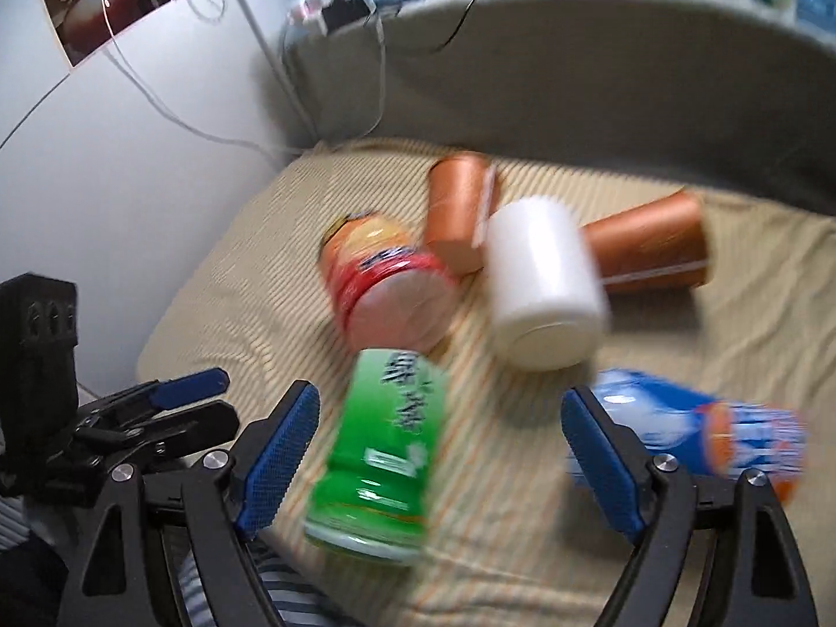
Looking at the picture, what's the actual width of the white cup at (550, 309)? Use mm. Around 67 mm, I'd say.
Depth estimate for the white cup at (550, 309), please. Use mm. I'd say 179 mm.
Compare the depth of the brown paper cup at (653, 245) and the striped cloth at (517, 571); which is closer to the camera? The striped cloth is closest.
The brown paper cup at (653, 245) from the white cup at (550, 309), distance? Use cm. I get 9.1 cm.
